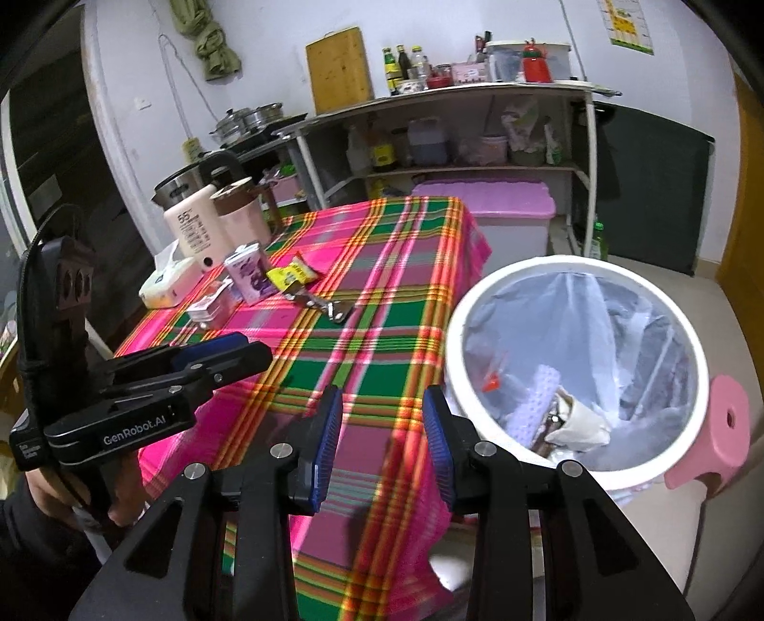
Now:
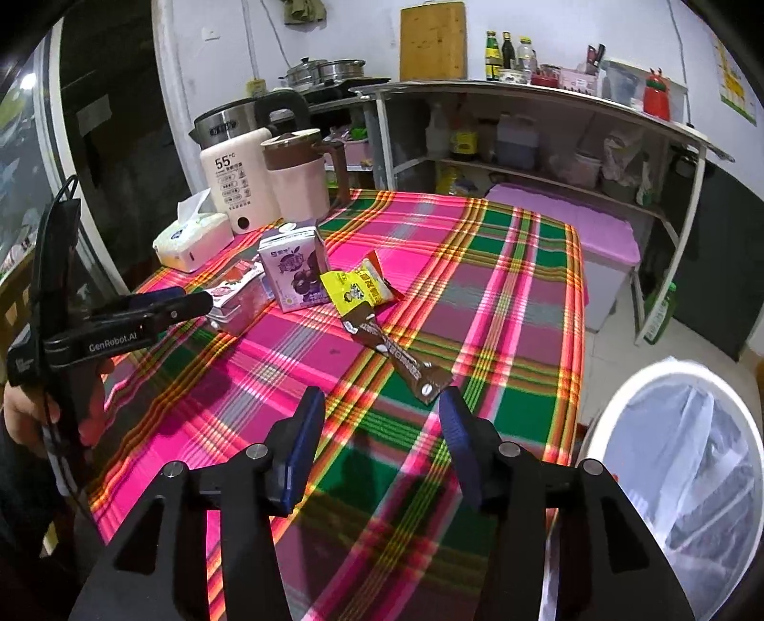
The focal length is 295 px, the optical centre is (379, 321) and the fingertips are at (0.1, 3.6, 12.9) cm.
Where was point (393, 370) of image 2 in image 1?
[320, 314]
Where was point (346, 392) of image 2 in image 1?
[293, 334]
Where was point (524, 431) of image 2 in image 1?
[404, 323]
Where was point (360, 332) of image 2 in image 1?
[296, 298]
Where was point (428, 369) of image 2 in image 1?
[338, 304]
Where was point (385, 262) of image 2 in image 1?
[312, 259]
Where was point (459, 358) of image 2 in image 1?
[360, 297]
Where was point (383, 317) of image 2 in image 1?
[312, 290]
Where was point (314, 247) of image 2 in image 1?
[259, 256]
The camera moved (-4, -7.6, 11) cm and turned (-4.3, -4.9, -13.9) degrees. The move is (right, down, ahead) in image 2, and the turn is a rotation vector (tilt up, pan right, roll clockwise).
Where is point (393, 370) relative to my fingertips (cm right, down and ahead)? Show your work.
Match in image 1: (320, 314)
Lens distortion: small
Without the rotation = (320, 314) rotated by (4.3, 4.9, 13.9) degrees = (351, 281)
Disparity in y = 281 - 370 = -89 px
Pixels from centre = 281 - 321 = -40 px
Depth = (focal length * move down - pixels from centre * move ahead) / disparity = (295 * (-7.6) - (-40) * 11) / (-89) = (-2242 - (-440)) / (-89) = -1802 / (-89) = 20.2 cm
Right of the camera = (x - centre x) * depth / focal length = (393 - 379) * 20.2 / 295 = 1.0 cm
Down from the camera = (y - centre y) * depth / focal length = (370 - 321) * 20.2 / 295 = 3.4 cm
Offset = (right, down, depth) - fingertips = (1.0, 3.4, 20.2) - (0.1, 3.6, 12.9) = (0.9, -0.2, 7.3) cm
Between the fingers? no
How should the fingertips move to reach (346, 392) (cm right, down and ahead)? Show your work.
Match in image 1: (293, 334)
Lens distortion: small
Without the rotation = (293, 334) rotated by (4.3, 4.9, 13.9) degrees = (321, 294)
Disparity in y = 294 - 392 = -98 px
Pixels from centre = 294 - 321 = -27 px
Depth = (focal length * move down - pixels from centre * move ahead) / disparity = (295 * (-7.6) - (-27) * 11) / (-98) = (-2242 - (-297)) / (-98) = -1945 / (-98) = 19.8 cm
Right of the camera = (x - centre x) * depth / focal length = (346 - 379) * 19.8 / 295 = -2.2 cm
Down from the camera = (y - centre y) * depth / focal length = (392 - 321) * 19.8 / 295 = 4.8 cm
Offset = (right, down, depth) - fingertips = (-2.2, 4.8, 19.8) - (0.1, 3.6, 12.9) = (-2.3, 1.2, 6.9) cm
Between the fingers? no
